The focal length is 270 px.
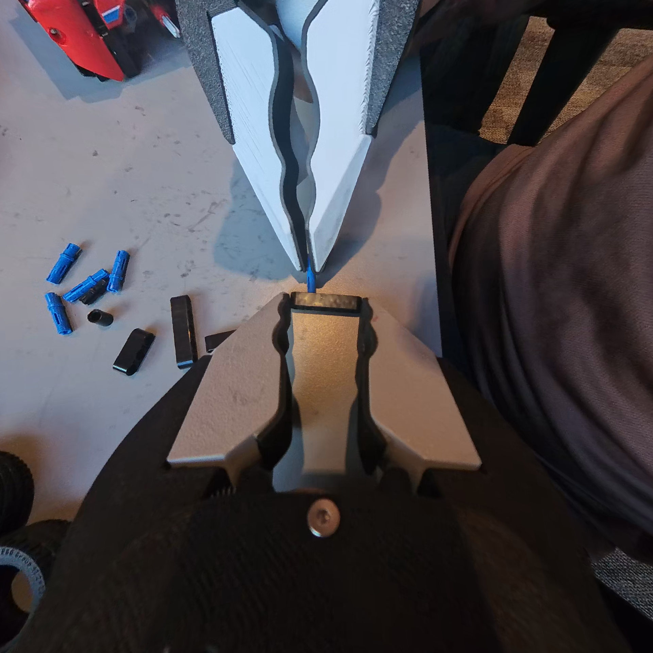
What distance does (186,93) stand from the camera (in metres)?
0.186

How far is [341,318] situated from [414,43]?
18.9 cm

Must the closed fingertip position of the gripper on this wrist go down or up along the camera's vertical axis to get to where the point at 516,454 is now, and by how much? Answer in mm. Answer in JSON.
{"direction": "down", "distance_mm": 45}

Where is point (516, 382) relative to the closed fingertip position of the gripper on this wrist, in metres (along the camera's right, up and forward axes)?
(0.132, -0.054, 0.038)

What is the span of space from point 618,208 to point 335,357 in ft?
0.525

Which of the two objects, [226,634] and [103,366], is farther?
[103,366]

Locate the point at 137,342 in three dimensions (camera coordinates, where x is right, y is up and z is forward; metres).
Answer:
(-0.096, -0.008, 0.138)

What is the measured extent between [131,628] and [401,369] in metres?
0.077

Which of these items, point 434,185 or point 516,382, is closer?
point 516,382

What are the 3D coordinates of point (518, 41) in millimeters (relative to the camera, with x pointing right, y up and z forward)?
(446, 663, 637)

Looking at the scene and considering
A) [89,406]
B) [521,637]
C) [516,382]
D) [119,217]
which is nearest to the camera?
[521,637]

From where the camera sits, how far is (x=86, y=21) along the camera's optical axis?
0.511 ft

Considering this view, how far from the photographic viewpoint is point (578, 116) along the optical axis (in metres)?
0.189

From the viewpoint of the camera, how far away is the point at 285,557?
45 millimetres

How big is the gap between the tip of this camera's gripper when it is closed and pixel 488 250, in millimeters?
145

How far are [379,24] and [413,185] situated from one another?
93 millimetres

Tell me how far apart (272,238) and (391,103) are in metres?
0.131

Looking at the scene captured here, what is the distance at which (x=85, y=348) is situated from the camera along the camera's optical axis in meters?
0.144

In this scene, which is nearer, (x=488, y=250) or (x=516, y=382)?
(x=516, y=382)

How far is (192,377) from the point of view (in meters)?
0.085

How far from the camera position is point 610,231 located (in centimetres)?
13.8

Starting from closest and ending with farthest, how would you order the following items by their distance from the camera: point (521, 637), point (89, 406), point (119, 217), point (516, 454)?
point (521, 637) → point (516, 454) → point (89, 406) → point (119, 217)

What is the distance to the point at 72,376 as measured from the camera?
14.0 centimetres

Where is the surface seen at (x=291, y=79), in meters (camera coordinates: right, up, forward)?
(-0.015, 0.105, 0.116)

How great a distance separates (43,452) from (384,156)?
0.249 meters

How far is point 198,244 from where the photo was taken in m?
0.160

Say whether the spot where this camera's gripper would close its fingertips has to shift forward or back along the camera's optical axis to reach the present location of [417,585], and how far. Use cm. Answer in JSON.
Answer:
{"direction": "back", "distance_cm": 11.0}
